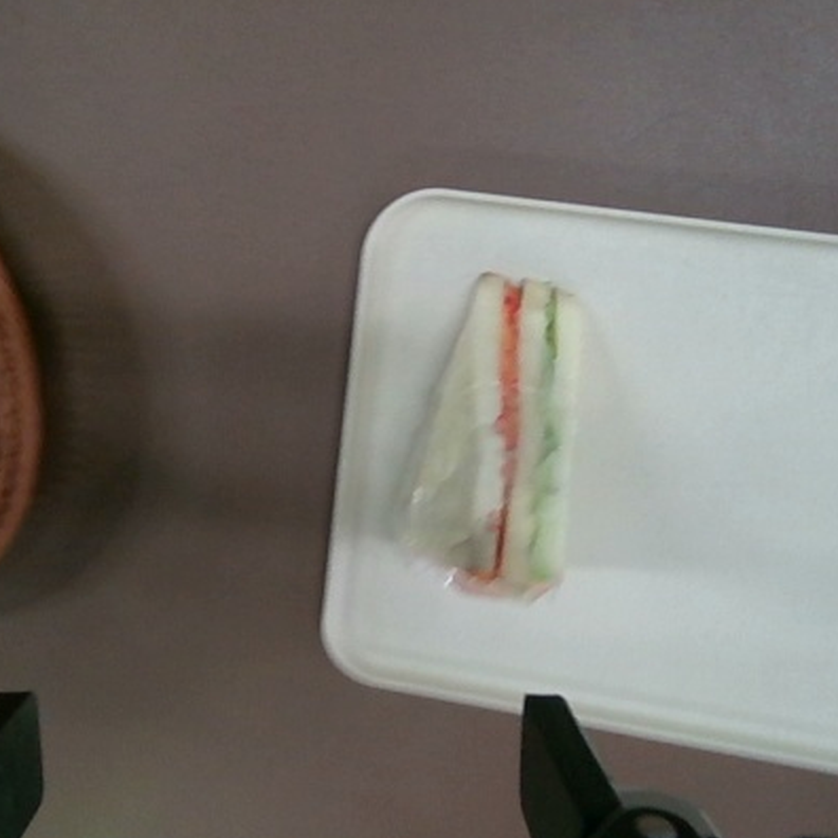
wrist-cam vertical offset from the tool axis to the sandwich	Up 1.9 cm
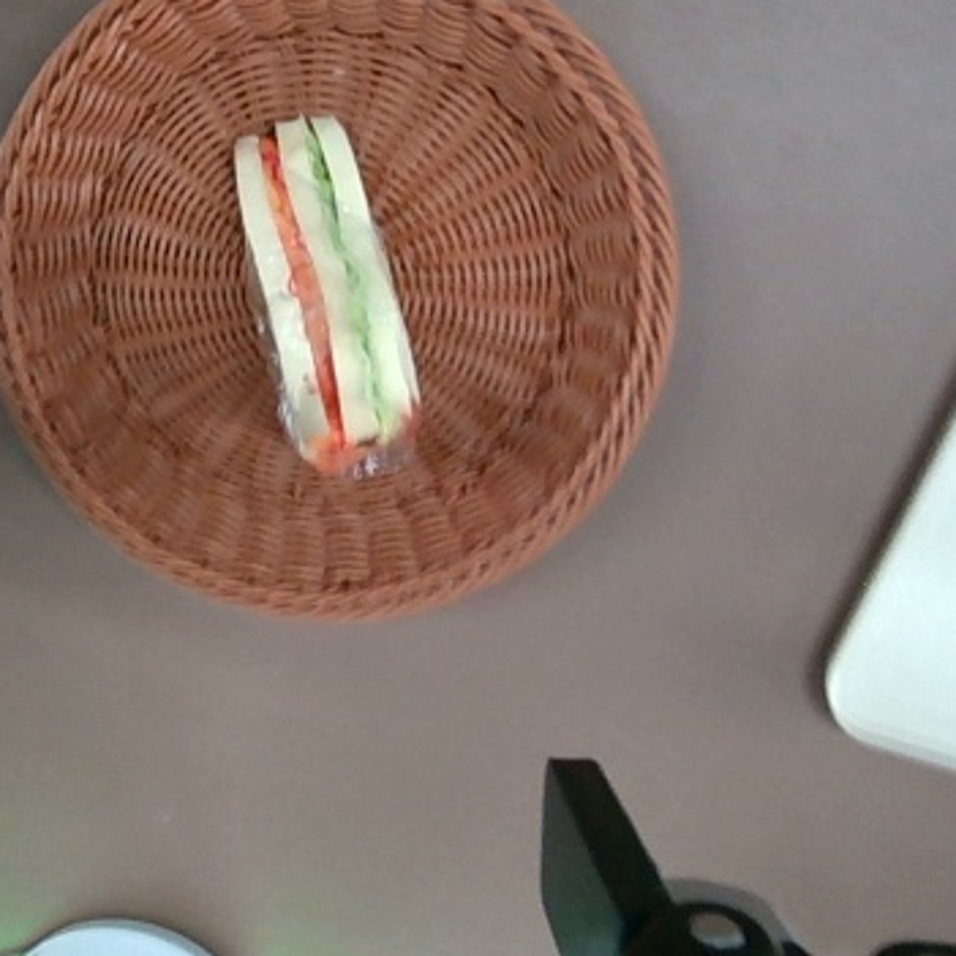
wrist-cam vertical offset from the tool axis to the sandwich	Up 6.4 cm
